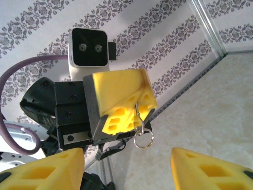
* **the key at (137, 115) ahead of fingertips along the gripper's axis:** 3.5 cm
